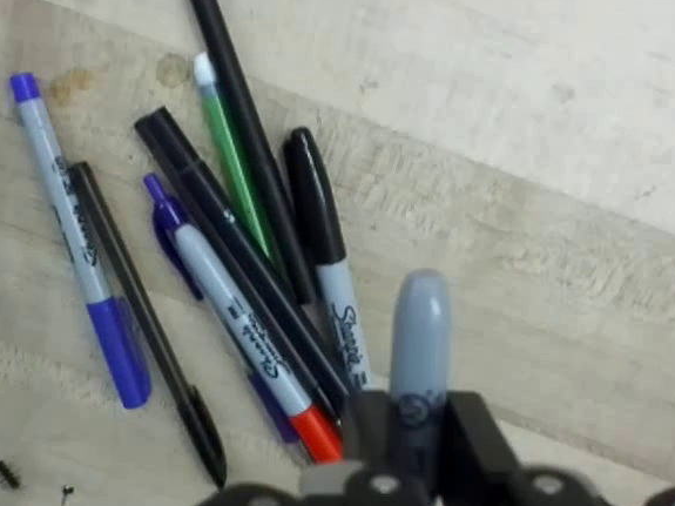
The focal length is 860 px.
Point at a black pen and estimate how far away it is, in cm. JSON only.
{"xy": [203, 433], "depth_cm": 36.1}
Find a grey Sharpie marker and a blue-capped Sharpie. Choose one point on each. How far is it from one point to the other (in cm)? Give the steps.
Grey Sharpie marker: at (302, 152), depth ≈ 30.8 cm
Blue-capped Sharpie: at (103, 307), depth ≈ 34.2 cm
Offset in the image plane ≈ 9.4 cm
Depth offset = 34.2 - 30.8 = 3.4 cm
Straight-line distance = √(offset in the image plane² + depth offset²) = √(9.4² + 3.4²) = 10.0 cm
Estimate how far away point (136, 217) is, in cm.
33.6
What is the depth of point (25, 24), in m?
0.312
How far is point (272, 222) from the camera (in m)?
0.321
